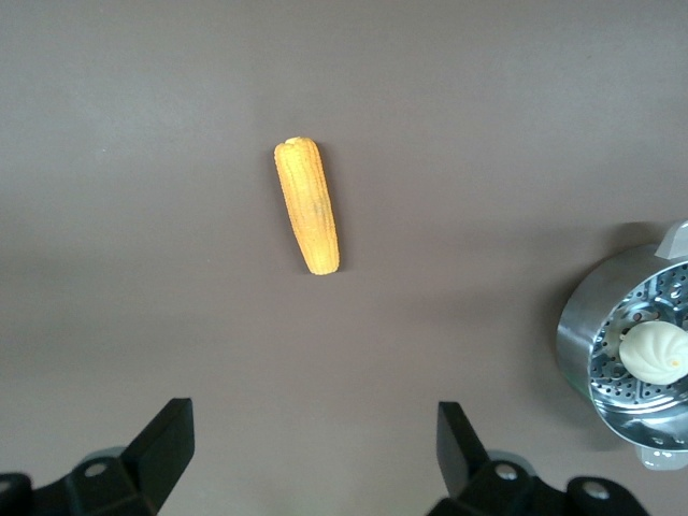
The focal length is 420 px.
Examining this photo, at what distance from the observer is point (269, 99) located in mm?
467

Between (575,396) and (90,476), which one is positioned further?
(575,396)

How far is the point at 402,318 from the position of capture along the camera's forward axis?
53.2 centimetres

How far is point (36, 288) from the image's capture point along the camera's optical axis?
1.716 feet

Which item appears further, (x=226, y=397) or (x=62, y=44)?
(x=226, y=397)

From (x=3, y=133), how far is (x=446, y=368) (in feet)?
1.99

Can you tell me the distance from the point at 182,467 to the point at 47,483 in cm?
64.4

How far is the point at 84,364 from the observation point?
55.0cm

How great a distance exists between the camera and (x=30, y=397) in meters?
0.56

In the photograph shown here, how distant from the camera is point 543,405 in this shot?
56.3 centimetres

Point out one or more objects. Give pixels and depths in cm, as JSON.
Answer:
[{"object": "white bun", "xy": [654, 349], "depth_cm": 49.4}]

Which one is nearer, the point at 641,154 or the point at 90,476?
the point at 90,476

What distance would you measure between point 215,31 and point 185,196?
0.18 m

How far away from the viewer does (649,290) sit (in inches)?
20.32

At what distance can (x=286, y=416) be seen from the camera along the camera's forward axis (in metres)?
0.57

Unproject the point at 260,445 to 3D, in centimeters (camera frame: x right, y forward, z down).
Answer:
(-12.1, 58.0, 26.1)

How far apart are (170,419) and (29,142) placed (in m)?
0.50

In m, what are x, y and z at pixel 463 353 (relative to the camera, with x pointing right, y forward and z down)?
(0.153, 0.544, 0.122)
